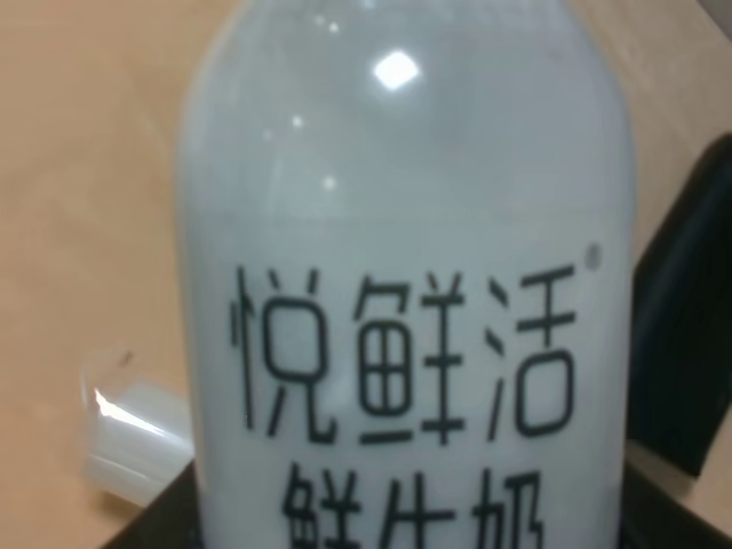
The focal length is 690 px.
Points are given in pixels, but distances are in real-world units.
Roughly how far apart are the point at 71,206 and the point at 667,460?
31.1cm

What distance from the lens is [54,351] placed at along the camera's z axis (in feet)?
1.066

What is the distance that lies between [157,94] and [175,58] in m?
0.024

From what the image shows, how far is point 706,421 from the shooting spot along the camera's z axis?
342mm

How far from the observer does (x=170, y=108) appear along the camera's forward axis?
1.209 ft

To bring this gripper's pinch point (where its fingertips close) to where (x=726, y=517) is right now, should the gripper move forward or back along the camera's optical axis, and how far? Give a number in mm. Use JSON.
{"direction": "back", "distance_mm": 25}

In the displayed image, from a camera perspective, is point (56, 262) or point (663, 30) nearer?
point (56, 262)

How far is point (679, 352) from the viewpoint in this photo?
33.5 centimetres

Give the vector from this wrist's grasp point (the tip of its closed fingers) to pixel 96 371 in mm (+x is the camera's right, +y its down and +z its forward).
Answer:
(-130, 12, 206)

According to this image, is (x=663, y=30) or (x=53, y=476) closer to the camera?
(x=53, y=476)

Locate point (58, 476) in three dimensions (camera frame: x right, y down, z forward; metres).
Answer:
(-0.135, 0.088, 0.310)

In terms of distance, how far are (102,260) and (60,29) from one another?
0.431ft

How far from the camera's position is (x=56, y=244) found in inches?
13.34

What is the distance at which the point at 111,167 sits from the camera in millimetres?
354

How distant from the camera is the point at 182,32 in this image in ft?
1.251

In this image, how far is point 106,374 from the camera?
1.069 ft

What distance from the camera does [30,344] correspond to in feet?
1.063

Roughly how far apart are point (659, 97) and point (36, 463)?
37.8 centimetres

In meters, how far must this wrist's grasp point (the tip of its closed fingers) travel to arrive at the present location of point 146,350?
0.238

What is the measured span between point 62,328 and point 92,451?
6.0 centimetres

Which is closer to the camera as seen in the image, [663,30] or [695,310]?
[695,310]

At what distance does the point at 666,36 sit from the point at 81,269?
353 millimetres

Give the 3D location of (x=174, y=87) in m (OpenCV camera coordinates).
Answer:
(-0.101, -0.103, 0.372)

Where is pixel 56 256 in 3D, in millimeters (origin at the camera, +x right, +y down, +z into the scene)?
(-149, -11, 337)

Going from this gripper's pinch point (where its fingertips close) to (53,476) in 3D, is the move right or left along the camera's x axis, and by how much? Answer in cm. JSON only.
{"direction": "left", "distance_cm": 14.2}
